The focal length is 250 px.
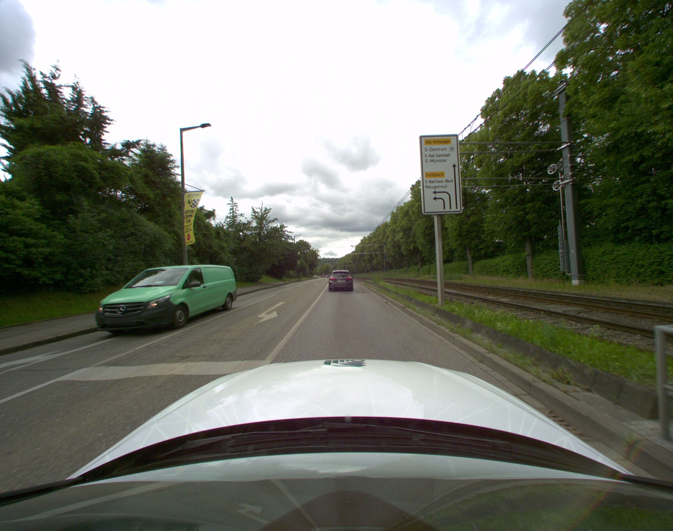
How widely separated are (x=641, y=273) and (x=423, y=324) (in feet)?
40.6

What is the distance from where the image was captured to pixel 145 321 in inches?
275

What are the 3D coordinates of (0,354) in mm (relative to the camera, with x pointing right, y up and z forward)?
(-7194, -1877, 5309)

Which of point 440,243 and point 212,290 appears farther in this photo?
point 440,243

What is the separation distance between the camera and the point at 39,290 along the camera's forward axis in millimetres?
9947

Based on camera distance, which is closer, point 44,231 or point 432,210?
point 432,210

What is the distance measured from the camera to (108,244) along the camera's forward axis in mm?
11922

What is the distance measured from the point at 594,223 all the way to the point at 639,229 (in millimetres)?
2532

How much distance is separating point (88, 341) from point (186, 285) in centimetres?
250

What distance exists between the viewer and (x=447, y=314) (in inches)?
261

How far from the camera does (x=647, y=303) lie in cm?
814

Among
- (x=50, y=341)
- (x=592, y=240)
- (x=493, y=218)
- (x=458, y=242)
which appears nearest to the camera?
(x=50, y=341)

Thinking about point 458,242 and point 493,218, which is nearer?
point 493,218

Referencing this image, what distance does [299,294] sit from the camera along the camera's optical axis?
53.0ft

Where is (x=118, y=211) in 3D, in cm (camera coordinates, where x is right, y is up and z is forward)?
(-1360, 317, 1540)

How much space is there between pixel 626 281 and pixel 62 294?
82.2 ft

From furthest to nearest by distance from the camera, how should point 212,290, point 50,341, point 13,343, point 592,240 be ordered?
point 592,240
point 212,290
point 50,341
point 13,343

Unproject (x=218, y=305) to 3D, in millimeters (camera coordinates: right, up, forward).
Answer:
(-4594, -1516, 9422)

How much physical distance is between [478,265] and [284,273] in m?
34.5

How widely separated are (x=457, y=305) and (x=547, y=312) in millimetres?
3166

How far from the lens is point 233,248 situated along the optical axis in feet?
92.2

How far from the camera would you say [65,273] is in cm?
1087

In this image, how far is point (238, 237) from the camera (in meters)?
33.0
